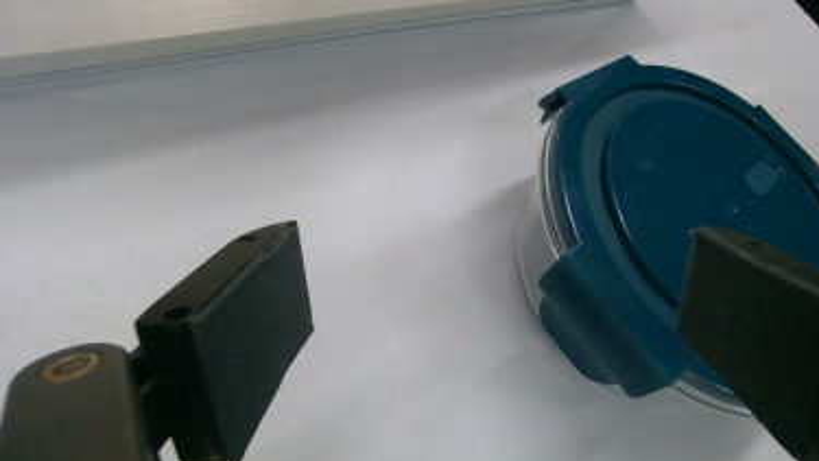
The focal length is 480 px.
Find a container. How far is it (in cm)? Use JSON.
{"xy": [669, 158], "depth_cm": 18.1}
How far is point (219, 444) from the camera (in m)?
0.066
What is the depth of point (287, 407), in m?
0.163
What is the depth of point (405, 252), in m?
0.205
